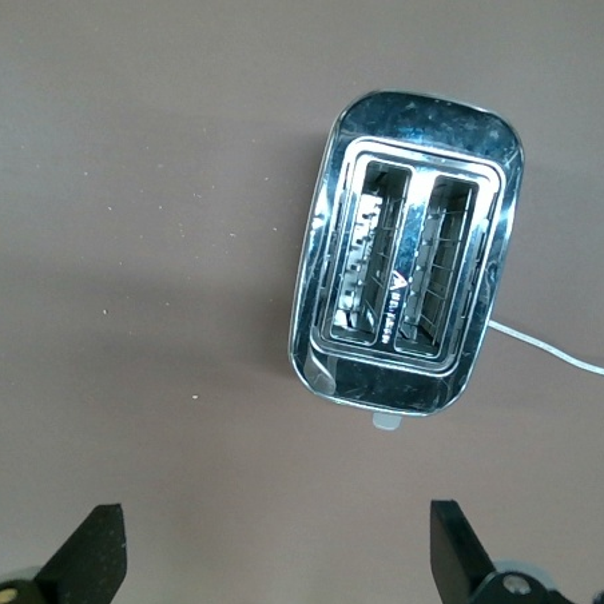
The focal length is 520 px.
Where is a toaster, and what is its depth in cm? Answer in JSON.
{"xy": [409, 255], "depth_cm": 39.9}
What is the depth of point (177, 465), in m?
0.629
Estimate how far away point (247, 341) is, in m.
0.599
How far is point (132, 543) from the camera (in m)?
0.650
